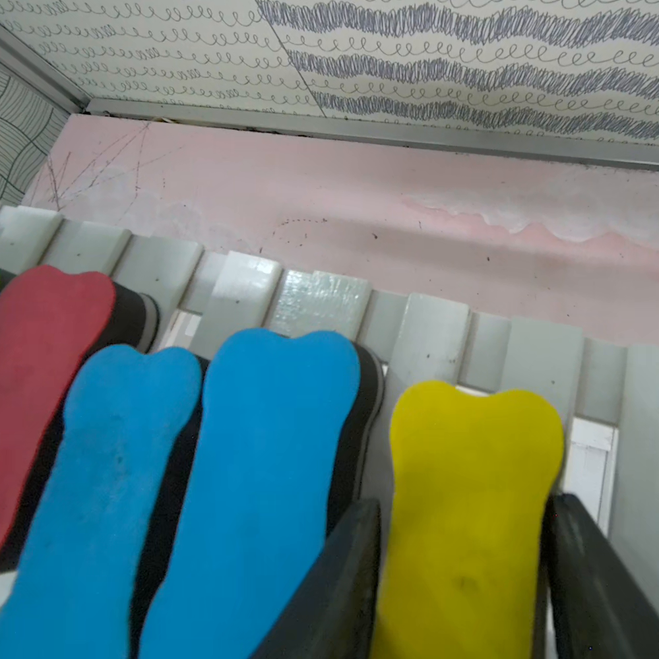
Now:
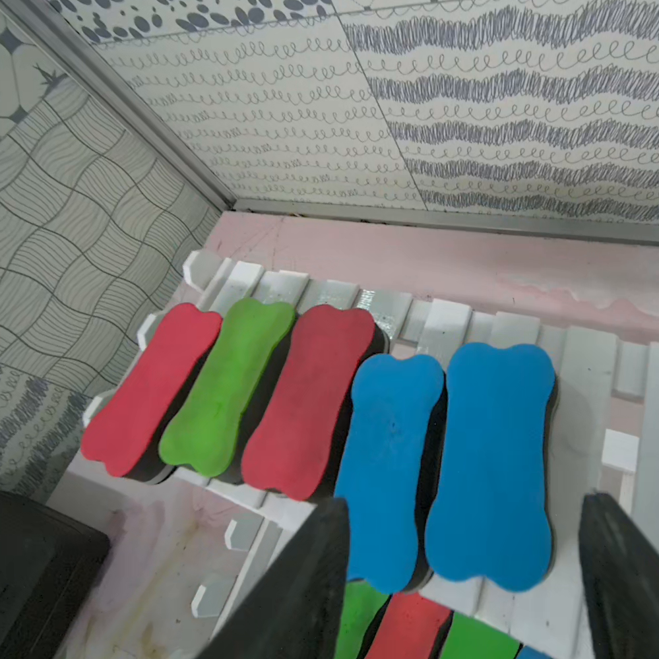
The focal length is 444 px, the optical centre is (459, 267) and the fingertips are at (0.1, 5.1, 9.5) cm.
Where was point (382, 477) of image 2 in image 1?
[90, 544]
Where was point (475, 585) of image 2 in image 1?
out of view
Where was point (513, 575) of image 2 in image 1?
out of view
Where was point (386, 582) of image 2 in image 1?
out of view
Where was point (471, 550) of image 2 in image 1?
[200, 658]
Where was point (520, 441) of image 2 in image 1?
[300, 481]
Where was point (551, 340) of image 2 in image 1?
[384, 312]
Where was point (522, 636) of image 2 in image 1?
out of view
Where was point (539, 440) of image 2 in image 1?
[328, 477]
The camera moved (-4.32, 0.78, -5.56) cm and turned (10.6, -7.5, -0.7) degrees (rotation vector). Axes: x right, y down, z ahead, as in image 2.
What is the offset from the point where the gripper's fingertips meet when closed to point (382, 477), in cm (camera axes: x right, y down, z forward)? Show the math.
Same point in image 1: (90, 544)
Lens distortion: small
Without the rotation = (90, 544) rotated by (-10.6, 7.5, 0.7) degrees = (134, 632)
Parallax in x = 134 - 382 = -248 px
Pixels from centre = 134 - 459 = -325 px
Depth = (focal length * move right - pixels from centre * move ahead) / parallax = (444 * (-4.32) - (-325) * (-5.56)) / (-248) = (-1918.08 - 1807) / (-248) = -3725.08 / (-248) = 15.0 cm
Right of the camera ~ -2.6 cm
Down from the camera ~ 6.6 cm
Offset = (right, down, depth) - fingertips = (-2.6, 6.6, 15.0) - (0.1, 5.1, 9.5) = (-2.7, 1.5, 5.5) cm
Between the fingers? no
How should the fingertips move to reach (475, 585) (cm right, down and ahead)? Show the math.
Same point in image 1: out of view, so can't triangulate
Depth by eye ~ 14.5 cm
Right of the camera ~ 0.6 cm
Down from the camera ~ 9.7 cm
Offset = (right, down, depth) - fingertips = (0.6, 9.7, 14.5) - (0.1, 5.1, 9.5) = (0.5, 4.6, 5.0) cm
Between the fingers? no
